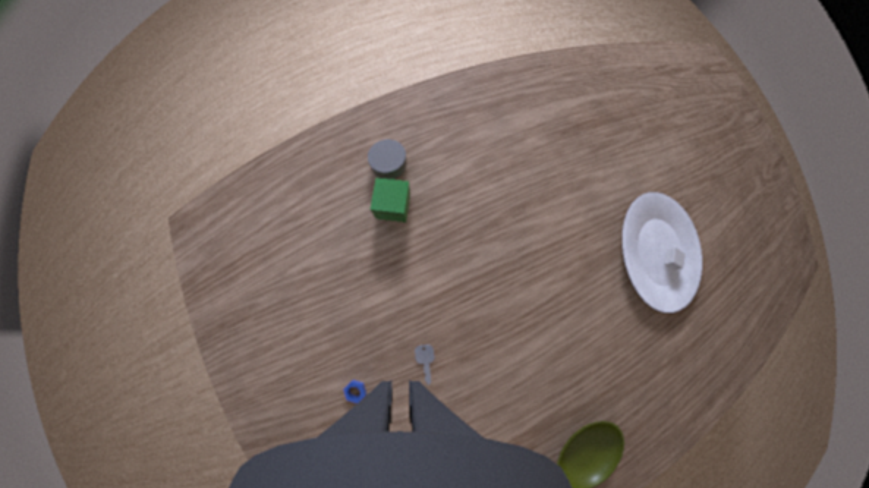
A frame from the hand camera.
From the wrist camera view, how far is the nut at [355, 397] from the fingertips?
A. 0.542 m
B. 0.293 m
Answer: B
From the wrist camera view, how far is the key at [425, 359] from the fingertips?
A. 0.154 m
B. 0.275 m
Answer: B
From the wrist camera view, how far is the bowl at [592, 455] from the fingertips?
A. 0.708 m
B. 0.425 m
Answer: B
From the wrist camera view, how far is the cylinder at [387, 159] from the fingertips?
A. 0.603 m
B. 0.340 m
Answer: B
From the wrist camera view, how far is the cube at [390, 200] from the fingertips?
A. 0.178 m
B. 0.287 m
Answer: B
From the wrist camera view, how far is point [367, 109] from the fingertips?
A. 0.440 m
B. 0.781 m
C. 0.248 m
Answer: A
